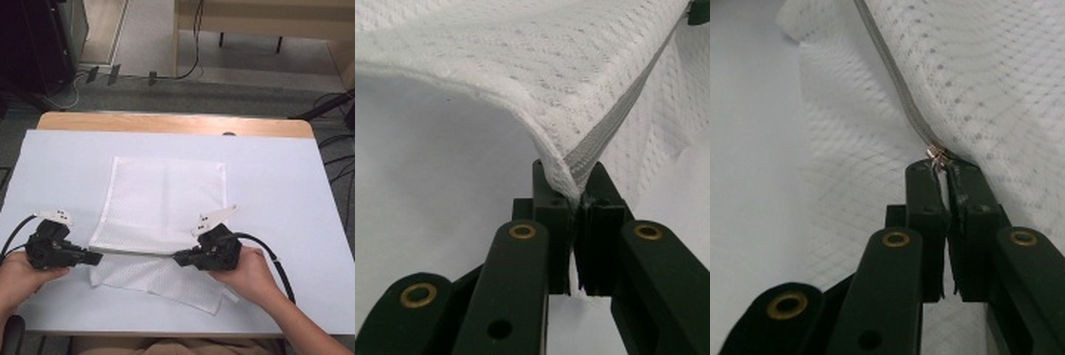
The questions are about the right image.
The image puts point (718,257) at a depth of 7.0 in.
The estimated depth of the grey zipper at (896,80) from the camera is 5.2 in.
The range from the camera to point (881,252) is 2.7 in.
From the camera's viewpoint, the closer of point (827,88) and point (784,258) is point (784,258).
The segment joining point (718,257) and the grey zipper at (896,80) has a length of 5.1 in.
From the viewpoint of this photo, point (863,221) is 5.8 in away.
